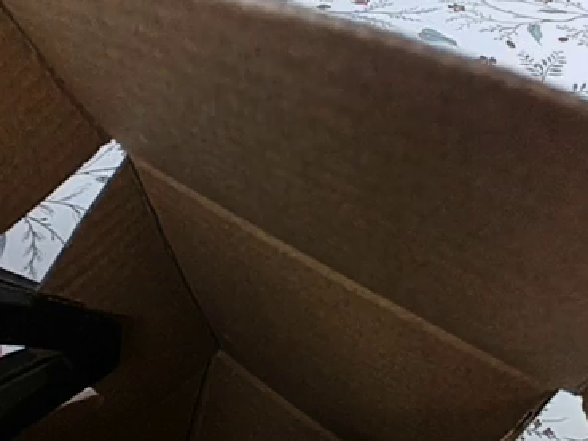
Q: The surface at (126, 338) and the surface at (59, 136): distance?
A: 63 millimetres or so.
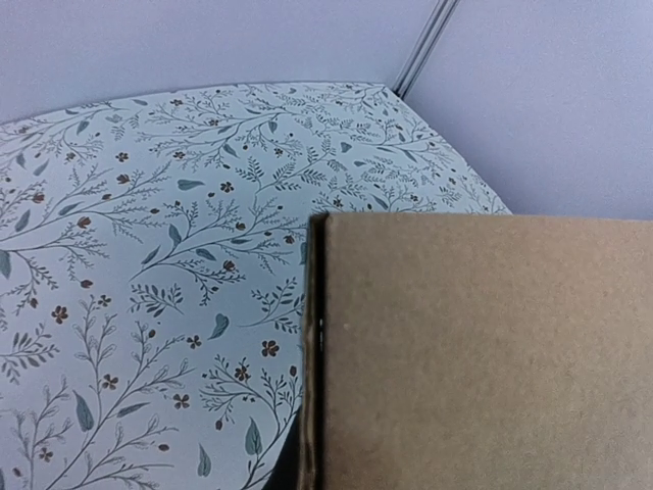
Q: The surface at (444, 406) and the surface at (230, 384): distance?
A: 260 millimetres or so.
